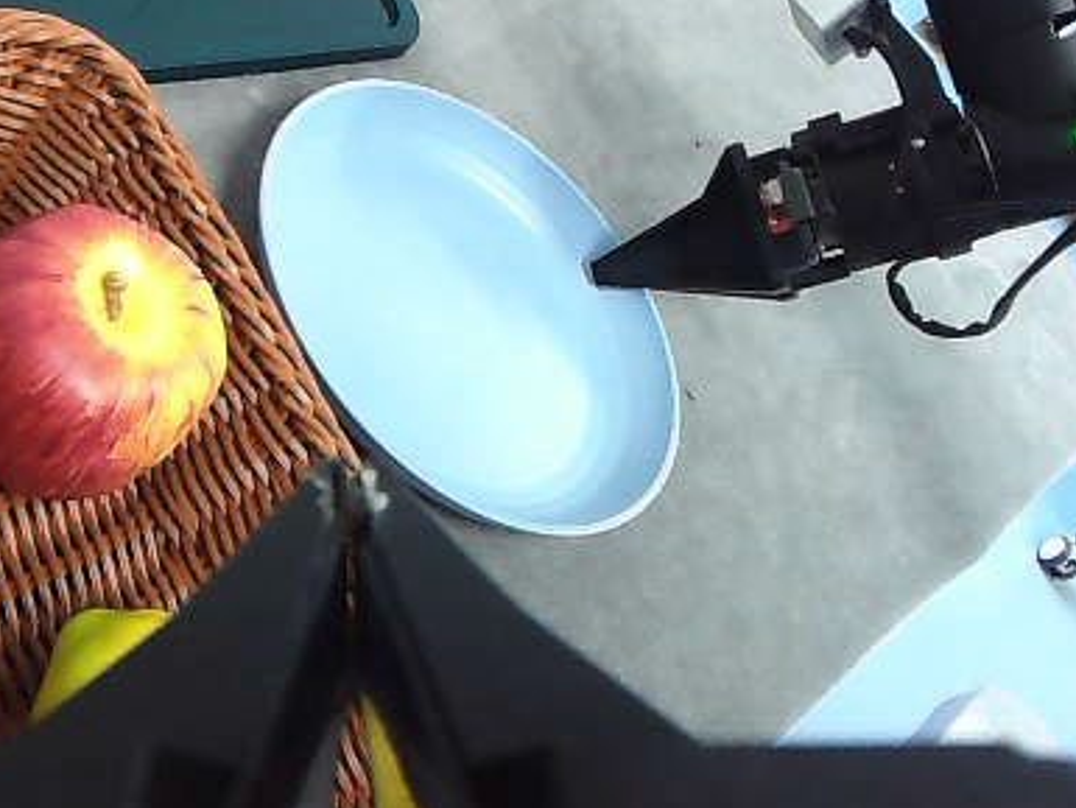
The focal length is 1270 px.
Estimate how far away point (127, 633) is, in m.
0.31
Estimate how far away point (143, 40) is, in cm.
48.9
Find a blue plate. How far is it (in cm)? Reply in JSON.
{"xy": [426, 241], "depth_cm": 52.3}
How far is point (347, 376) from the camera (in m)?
0.46
